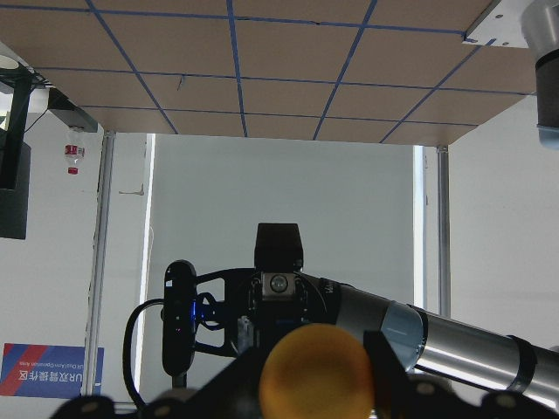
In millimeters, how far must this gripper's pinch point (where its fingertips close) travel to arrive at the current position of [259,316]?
76

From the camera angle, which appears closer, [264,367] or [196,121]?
[264,367]

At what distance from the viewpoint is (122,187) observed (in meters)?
2.55

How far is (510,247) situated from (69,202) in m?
2.77

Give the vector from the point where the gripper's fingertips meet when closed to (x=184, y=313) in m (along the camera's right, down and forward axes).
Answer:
(-0.086, 0.023, 0.154)

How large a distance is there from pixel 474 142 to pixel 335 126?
172.1cm

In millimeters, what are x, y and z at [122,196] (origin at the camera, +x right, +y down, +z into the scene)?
(-991, -80, 2540)

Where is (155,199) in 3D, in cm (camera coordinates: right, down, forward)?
(-79.0, -6.4, 256.1)

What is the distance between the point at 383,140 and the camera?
1421 millimetres

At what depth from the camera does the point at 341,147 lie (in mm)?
2645

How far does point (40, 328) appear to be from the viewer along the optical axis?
241.1 cm

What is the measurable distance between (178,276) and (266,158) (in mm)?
2330

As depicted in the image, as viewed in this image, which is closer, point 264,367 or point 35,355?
point 264,367

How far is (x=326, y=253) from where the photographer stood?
8.453 ft

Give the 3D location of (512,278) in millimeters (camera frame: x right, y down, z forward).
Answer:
(1450, 430, 2546)

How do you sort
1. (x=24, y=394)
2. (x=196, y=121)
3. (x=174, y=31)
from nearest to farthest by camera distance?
(x=174, y=31) < (x=196, y=121) < (x=24, y=394)

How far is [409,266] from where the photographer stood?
2586mm

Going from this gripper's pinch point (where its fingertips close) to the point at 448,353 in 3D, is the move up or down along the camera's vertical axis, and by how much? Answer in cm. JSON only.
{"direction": "down", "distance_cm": 10.5}

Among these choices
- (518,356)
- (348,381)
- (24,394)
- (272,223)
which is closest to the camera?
(348,381)

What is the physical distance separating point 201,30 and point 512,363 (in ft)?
2.40

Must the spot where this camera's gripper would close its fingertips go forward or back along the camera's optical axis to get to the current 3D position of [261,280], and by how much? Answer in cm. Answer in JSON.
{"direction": "forward", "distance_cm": 6.7}

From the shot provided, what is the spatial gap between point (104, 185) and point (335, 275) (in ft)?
5.27

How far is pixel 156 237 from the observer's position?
253.9 cm

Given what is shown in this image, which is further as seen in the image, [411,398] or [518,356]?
[518,356]

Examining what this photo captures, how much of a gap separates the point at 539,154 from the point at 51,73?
278.6cm

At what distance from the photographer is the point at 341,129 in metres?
1.32

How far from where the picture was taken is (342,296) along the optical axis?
42.0 centimetres
